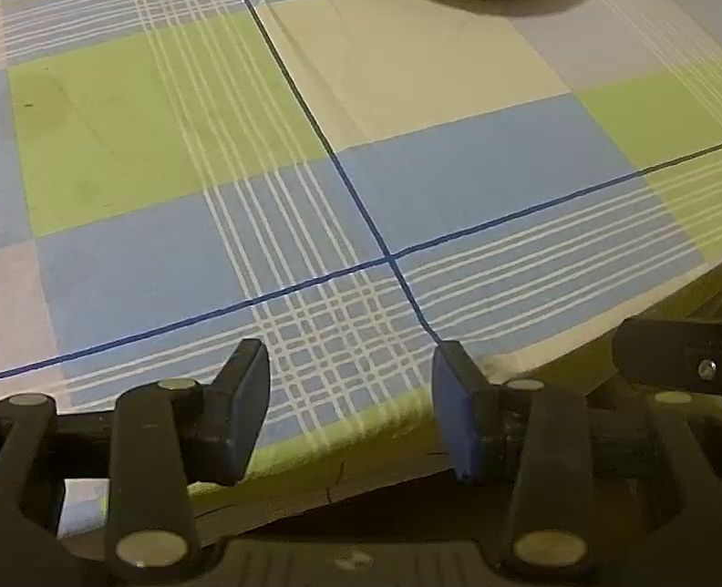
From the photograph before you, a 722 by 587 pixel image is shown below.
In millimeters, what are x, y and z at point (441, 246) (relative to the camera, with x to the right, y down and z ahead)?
(44, -25, 366)

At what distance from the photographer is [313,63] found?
16.74 inches

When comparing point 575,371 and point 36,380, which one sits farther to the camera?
point 575,371

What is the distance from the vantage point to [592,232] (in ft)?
1.240

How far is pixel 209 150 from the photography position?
0.382 metres

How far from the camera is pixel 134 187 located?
1.193 feet

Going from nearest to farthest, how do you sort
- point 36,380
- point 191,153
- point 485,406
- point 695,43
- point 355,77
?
point 485,406 → point 36,380 → point 191,153 → point 355,77 → point 695,43

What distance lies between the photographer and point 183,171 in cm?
37.3

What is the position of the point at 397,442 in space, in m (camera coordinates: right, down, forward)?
(0.018, 0.075, 0.335)

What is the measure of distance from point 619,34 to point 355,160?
25.1 centimetres

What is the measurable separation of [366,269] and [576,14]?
11.35 inches

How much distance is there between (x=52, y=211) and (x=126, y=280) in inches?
2.55

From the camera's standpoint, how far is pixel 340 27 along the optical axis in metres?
0.443

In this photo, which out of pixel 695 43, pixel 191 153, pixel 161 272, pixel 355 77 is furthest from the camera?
pixel 695 43

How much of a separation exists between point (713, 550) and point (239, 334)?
286 millimetres

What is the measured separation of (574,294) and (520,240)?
43 millimetres

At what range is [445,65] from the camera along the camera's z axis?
1.423 feet

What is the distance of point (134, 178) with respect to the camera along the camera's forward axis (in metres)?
0.366

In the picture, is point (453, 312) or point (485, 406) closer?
point (485, 406)

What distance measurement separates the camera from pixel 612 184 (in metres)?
0.396

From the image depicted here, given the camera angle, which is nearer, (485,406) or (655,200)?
(485,406)

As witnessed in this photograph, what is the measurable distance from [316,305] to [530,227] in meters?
0.130

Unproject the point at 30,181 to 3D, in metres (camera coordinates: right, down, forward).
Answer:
(-0.192, -0.060, 0.357)
